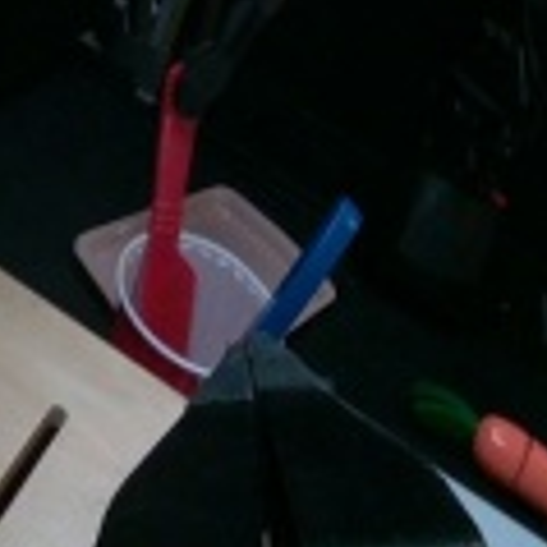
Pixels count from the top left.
Estimate depth: the red knife at (163, 204). Give it in cm. Leave out the unit.
40.8
Which is at a greater distance from the camera, the point at (62, 273) or the point at (199, 245)?
point at (62, 273)
Straight-line distance, the red knife at (163, 204) to the point at (66, 347), in cm? Leave out the unit.
10.7
What's the spatial distance between the point at (89, 475) and the point at (62, 273), in cm? Leave out the unit.
27.4
Determine whether the point at (370, 337) is positioned at a distance of less than 30 cm from the camera. Yes or no?
no
Compare the depth of the point at (135, 333) and the point at (6, 521). Which is farther?
point at (135, 333)
